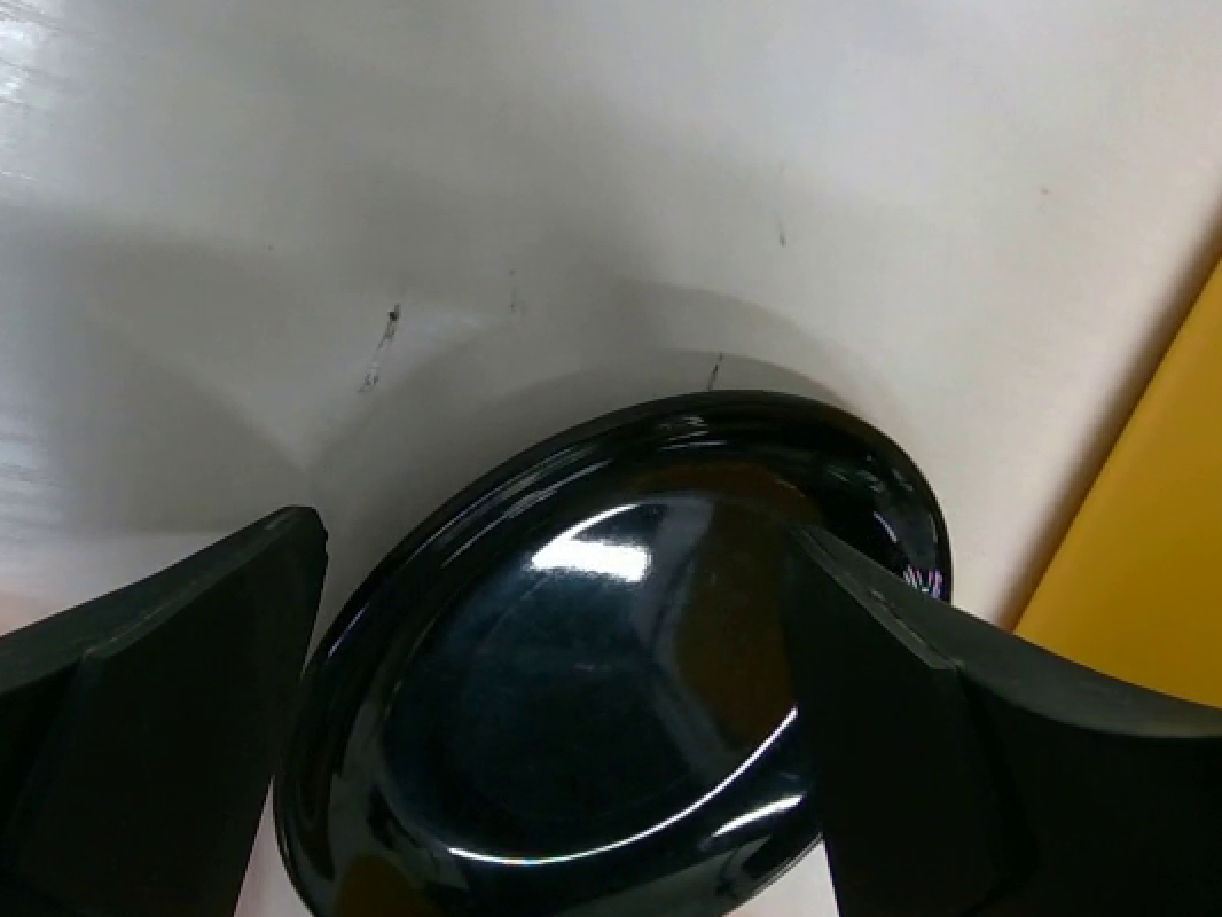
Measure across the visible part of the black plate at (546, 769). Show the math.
True size: about 14.9 cm
Opposite edges: (302, 897), (924, 482)
Apparent size = sqrt((924 - 302)^2 + (897 - 482)^2) = 748 px
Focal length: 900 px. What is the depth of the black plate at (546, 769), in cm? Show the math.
Distance from the camera = focal length * true size / apparent size = 900 * 14.9 / 748 = 17.9 cm
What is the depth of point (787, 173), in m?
0.160
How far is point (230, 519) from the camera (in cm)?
14.7
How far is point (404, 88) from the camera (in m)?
0.129
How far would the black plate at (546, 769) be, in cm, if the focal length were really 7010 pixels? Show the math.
Distance from the camera = focal length * true size / apparent size = 7010 * 14.9 / 748 = 139.6 cm
